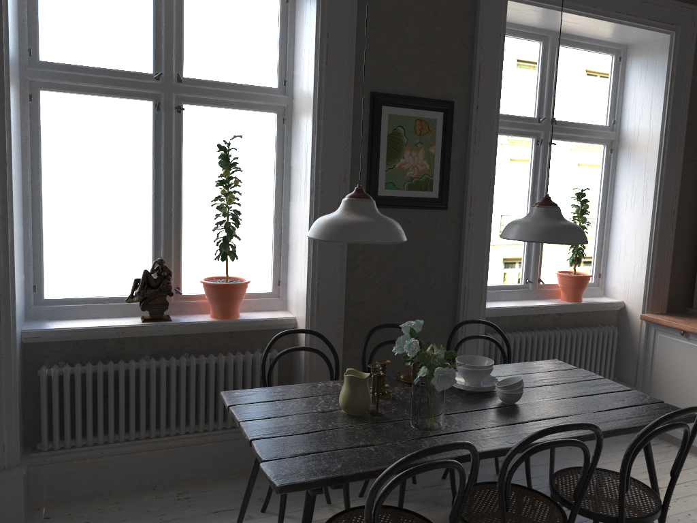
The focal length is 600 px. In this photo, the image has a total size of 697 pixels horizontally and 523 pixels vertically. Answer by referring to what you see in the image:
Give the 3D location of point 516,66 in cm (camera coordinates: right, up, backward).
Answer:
(195, 268, -828)

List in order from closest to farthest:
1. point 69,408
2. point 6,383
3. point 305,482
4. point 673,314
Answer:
1. point 305,482
2. point 6,383
3. point 69,408
4. point 673,314

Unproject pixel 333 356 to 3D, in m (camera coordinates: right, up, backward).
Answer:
(-0.21, -0.48, -3.08)

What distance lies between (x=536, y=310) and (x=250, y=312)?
6.33 feet

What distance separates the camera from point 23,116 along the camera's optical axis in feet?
9.51

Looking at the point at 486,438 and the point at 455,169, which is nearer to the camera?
the point at 486,438

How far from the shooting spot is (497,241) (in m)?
8.53

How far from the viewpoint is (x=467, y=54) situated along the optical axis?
344 centimetres

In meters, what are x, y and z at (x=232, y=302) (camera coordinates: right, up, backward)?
(-0.76, -0.22, -3.24)

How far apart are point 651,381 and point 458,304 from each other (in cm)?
166

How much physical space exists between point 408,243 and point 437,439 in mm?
1419

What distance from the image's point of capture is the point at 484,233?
3620 mm

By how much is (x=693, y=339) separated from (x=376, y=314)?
2.14 m

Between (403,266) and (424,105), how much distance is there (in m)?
0.91

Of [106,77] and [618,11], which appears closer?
[106,77]

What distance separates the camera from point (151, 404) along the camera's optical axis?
308 cm

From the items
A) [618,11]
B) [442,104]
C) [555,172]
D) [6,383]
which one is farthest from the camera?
[555,172]

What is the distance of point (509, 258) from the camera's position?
8653 millimetres

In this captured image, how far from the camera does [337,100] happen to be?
313 centimetres

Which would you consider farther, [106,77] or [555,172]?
[555,172]

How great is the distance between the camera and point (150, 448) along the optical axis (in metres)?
3.17

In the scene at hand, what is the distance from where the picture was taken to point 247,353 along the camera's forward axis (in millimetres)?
3278

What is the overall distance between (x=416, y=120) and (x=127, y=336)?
1910 millimetres
